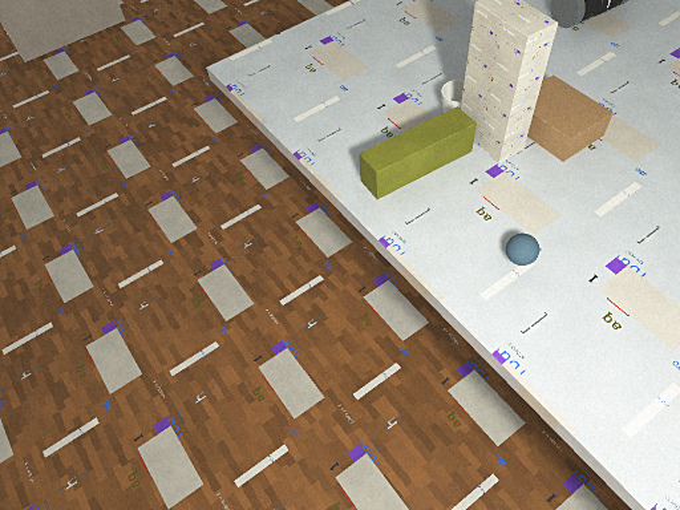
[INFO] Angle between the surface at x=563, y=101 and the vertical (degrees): 90°
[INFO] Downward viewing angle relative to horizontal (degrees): 54°
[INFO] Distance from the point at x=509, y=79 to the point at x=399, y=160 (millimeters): 180 mm
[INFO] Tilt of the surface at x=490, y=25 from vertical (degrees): 0°
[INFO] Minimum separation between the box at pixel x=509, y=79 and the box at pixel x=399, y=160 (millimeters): 15 mm
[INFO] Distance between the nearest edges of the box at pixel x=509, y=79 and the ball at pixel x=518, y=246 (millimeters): 157 mm
